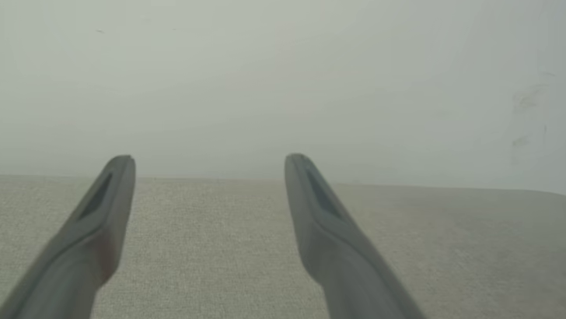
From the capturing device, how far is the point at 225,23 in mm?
610

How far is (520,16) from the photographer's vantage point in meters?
0.751

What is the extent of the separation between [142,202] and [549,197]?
604 mm

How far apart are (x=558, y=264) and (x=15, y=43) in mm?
770

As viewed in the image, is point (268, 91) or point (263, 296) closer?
point (263, 296)

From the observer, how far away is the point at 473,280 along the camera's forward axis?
1.298 ft

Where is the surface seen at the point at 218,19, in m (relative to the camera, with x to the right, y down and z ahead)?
(-0.104, -0.227, 0.603)

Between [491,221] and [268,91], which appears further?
[268,91]

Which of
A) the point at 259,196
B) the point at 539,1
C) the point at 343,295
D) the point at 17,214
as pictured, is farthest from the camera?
the point at 539,1

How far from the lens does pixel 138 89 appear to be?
0.615 metres

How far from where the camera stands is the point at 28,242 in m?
0.322

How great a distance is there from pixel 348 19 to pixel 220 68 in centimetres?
23.3

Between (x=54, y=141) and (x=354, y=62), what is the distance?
549 mm

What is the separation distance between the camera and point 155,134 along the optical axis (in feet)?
2.149

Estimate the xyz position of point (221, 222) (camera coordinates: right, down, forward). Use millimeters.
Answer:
(-67, 67, 411)

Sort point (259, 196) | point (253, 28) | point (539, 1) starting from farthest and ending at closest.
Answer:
1. point (539, 1)
2. point (253, 28)
3. point (259, 196)

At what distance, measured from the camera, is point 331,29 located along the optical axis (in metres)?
0.663

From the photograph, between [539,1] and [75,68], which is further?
[539,1]

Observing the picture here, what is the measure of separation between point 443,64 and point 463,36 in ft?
0.196

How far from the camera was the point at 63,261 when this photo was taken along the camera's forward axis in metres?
0.066

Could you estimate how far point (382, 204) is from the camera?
0.516 m

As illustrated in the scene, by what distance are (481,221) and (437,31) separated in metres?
0.368

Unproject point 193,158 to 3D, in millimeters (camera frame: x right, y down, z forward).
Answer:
(-164, -2, 695)
